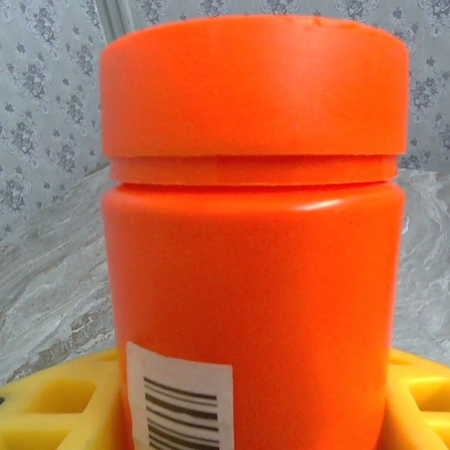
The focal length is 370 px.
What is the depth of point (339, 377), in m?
0.05
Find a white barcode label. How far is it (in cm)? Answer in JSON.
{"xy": [179, 397], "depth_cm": 5.2}
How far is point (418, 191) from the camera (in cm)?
53.1
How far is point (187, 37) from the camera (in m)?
0.04
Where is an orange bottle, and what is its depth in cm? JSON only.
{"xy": [256, 133], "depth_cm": 4.3}
